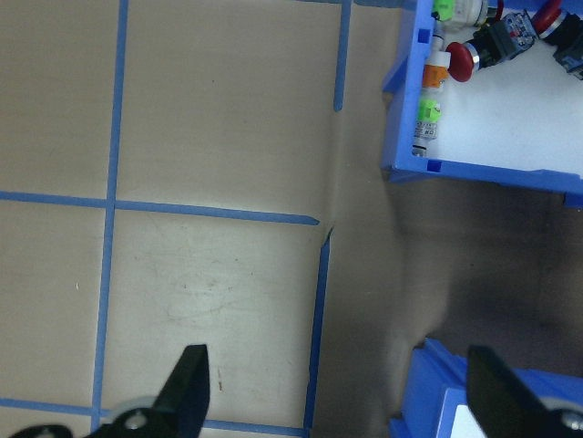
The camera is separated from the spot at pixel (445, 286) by 0.464 m.
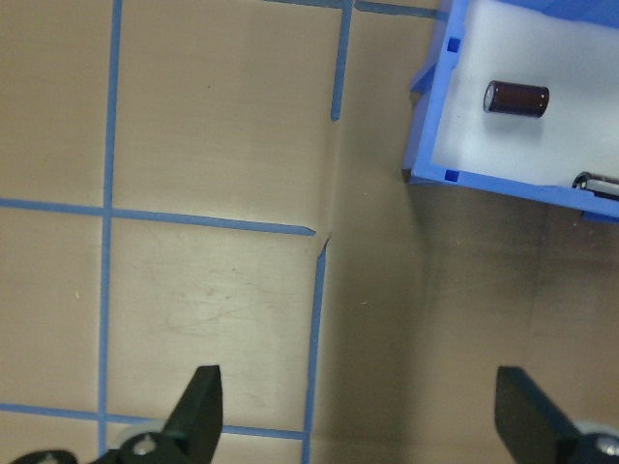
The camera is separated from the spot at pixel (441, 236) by 0.491 m.
